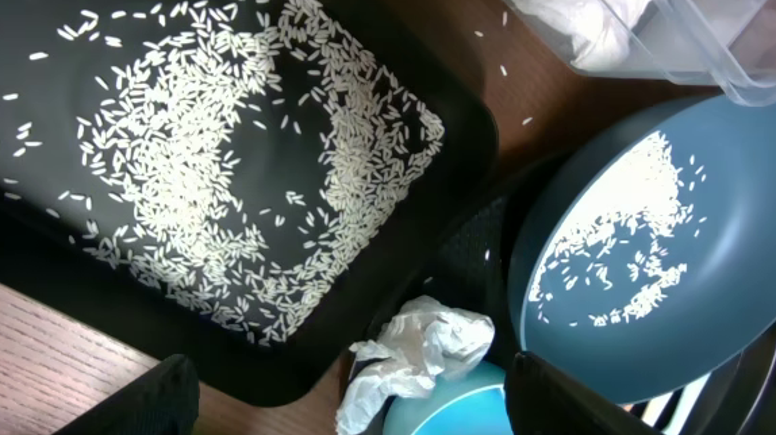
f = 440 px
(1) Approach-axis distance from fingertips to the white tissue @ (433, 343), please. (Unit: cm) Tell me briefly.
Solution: Around 11.6 cm to go.
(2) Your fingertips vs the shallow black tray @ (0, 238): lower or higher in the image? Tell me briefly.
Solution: In the image, the fingertips appear lower than the shallow black tray @ (0, 238).
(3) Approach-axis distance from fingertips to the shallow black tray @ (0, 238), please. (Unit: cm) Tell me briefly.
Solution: Around 10.0 cm to go.
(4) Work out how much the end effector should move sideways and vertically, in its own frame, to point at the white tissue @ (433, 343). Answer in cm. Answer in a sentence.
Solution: To line the gripper up with the white tissue @ (433, 343) in its own frame, it should move 4.4 cm to the right and 9.3 cm down.
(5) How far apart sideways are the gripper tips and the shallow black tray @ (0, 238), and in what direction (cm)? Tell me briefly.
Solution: For the shallow black tray @ (0, 238): 15.7 cm to the left.
